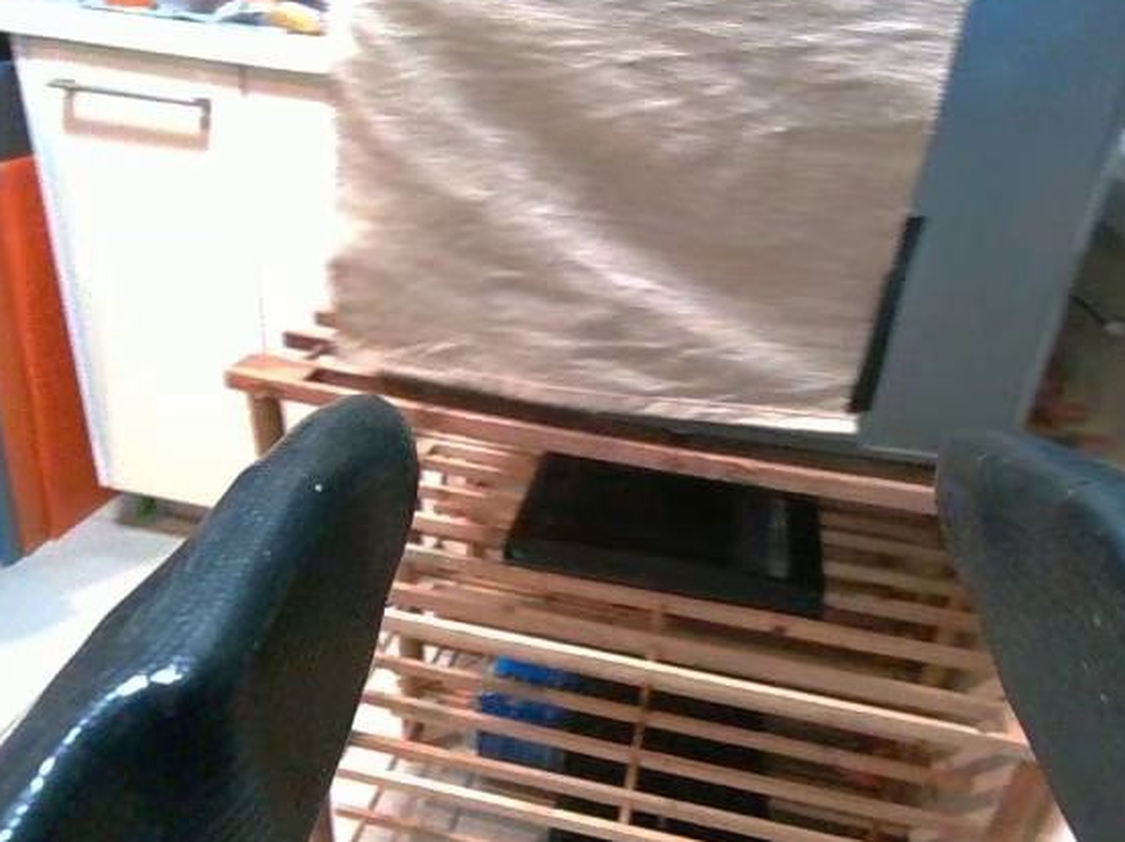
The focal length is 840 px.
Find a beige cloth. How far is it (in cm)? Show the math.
Location: (641, 96)
Edge pixels: (340, 132), (922, 150)
Apparent size = sqrt((922 - 340)^2 + (150 - 132)^2) = 582 px
Physical size ≈ 29.8 cm
Distance = focal length * physical size / apparent size = 840 * 29.8 / 582 = 43.0 cm
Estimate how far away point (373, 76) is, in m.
0.422
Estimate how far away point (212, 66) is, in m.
0.950
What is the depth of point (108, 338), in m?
1.135
